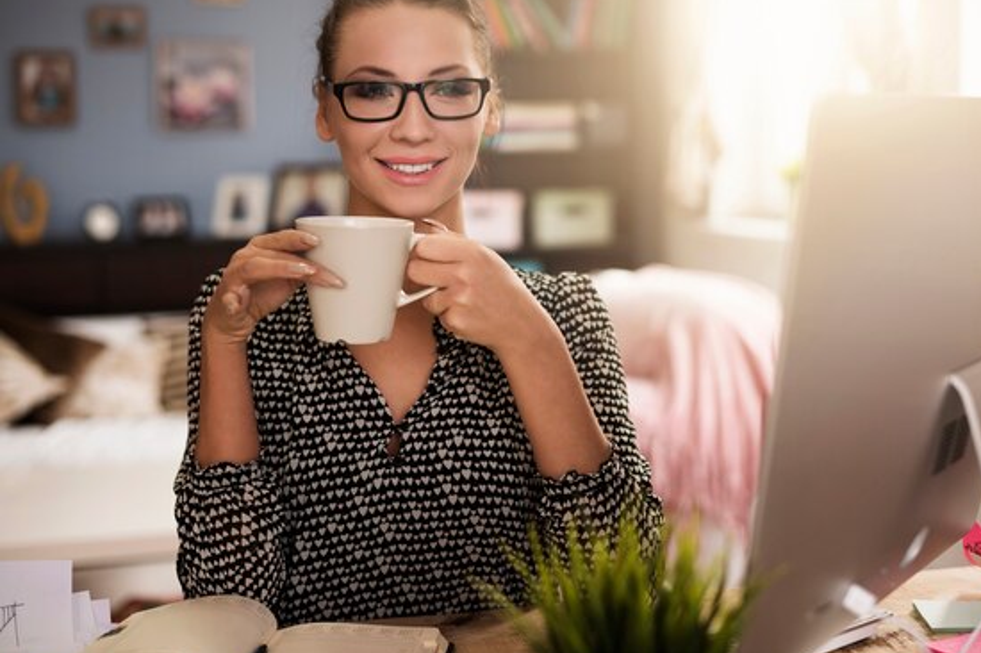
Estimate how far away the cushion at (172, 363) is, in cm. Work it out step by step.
Edges: (165, 314), (165, 411)
True span ≈ 29.6 cm
Apparent span = 411 − 314 = 97 px
Focal length ≈ 1100 px
Distance from the camera = focal length × true span ÷ apparent span = 1100 × 29.6 ÷ 97 = 335.7 cm
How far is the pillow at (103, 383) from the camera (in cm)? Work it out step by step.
Edges: (55, 409), (162, 409)
True span ≈ 31.3 cm
Apparent span = 162 − 55 = 107 px
Distance from the camera = focal length × true span ÷ apparent span = 1100 × 31.3 ÷ 107 = 321.8 cm
